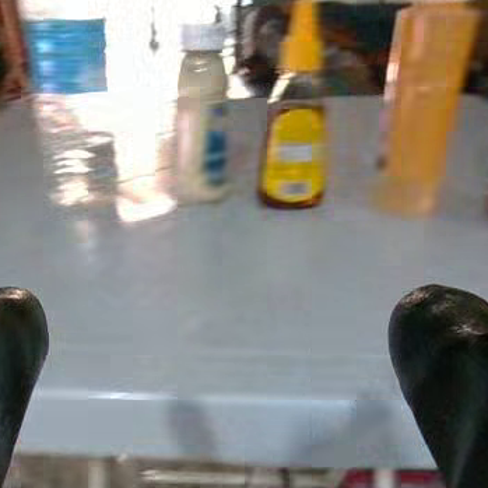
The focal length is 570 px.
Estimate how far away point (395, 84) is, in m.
0.43
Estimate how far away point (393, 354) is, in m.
0.10
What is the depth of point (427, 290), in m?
0.10
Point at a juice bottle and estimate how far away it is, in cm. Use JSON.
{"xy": [434, 37], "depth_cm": 39.8}
